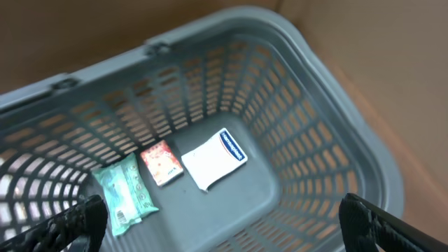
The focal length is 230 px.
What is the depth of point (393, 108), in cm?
55.8
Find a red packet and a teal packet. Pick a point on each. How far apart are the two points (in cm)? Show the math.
Red packet: pixel (162, 163), depth ≈ 42.8 cm
Teal packet: pixel (119, 178), depth ≈ 41.0 cm
Difference in the image plane ≈ 7.8 cm
Depth difference = 42.8 - 41.0 = 1.8 cm
Distance = sqrt(difference in the image plane^2 + depth difference^2) = sqrt(7.8^2 + 1.8^2) = 8.0 cm
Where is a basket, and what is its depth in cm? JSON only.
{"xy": [229, 73], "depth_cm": 36.8}
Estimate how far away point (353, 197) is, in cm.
8.7
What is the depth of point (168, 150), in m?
0.44
